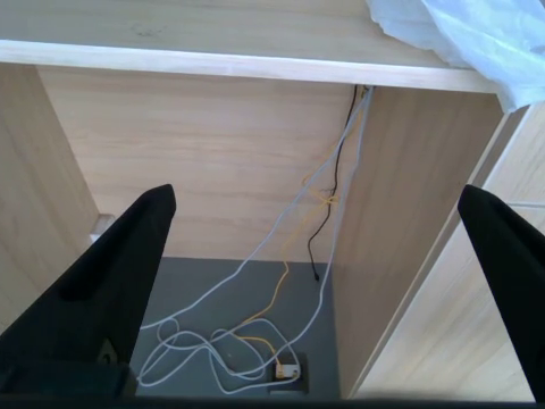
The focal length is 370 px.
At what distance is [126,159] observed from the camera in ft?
3.495

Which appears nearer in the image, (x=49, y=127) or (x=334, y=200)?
(x=49, y=127)

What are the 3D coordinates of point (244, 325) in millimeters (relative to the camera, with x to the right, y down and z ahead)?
(-85, 381, 1185)

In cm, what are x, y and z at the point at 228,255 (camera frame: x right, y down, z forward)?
(-15.0, 18.0, 133.5)

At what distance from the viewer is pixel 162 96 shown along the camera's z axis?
0.920 m

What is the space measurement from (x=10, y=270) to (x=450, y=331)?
903mm

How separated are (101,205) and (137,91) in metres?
0.444

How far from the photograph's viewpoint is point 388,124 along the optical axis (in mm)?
744

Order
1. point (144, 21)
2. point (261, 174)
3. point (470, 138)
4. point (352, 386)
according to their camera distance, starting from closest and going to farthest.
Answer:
1. point (144, 21)
2. point (470, 138)
3. point (352, 386)
4. point (261, 174)

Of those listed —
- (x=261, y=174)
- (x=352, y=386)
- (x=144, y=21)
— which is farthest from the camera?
(x=261, y=174)

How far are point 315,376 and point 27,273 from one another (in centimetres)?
79.6

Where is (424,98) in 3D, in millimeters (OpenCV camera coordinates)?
(239, -166, 584)

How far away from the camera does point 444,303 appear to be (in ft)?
1.910

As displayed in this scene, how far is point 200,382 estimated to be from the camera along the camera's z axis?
3.591 ft

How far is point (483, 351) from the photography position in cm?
67.7

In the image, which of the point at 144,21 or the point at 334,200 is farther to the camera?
the point at 334,200

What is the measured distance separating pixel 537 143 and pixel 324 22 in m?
0.249

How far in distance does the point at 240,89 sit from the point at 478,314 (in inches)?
26.70

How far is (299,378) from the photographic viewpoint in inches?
43.06

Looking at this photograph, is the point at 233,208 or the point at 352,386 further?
the point at 233,208

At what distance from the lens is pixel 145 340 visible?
46.28 inches

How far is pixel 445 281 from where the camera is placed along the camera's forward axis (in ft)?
1.783

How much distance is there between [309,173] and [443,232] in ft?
1.894
